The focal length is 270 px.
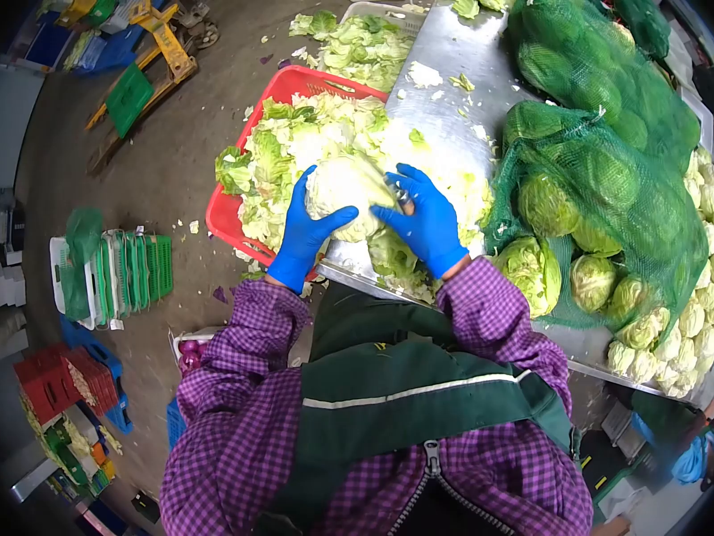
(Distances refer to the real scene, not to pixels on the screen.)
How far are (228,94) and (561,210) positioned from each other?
1.71 meters

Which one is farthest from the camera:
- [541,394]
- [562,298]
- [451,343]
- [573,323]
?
[562,298]

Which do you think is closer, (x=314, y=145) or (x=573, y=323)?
(x=573, y=323)

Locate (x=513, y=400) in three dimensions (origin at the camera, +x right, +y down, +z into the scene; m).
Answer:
(0.129, 0.110, 0.180)

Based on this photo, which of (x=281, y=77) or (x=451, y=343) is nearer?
(x=451, y=343)

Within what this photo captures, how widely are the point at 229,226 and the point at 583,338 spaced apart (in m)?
1.12

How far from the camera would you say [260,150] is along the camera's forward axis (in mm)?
677

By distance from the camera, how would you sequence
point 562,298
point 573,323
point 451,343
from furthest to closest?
point 562,298
point 573,323
point 451,343

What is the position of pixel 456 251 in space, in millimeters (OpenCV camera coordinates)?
(127, -21, 333)

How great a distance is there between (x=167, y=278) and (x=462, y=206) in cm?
167.8

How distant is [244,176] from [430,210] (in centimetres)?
64.3

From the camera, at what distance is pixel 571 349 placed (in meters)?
0.53

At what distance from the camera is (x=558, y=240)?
1.593ft

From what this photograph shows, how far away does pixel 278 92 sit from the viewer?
74.4 cm

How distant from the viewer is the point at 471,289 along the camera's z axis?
12.11 inches

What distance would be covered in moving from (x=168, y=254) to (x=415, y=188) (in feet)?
5.43

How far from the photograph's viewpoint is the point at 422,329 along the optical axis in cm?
36.7

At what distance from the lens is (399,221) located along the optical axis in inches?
13.42

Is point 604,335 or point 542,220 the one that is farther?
point 604,335

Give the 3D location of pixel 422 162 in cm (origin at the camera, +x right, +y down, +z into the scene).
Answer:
(11.9, -19.1, 46.2)

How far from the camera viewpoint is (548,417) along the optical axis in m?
0.16

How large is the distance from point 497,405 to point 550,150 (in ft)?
1.33

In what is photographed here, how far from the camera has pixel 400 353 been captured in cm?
23.6
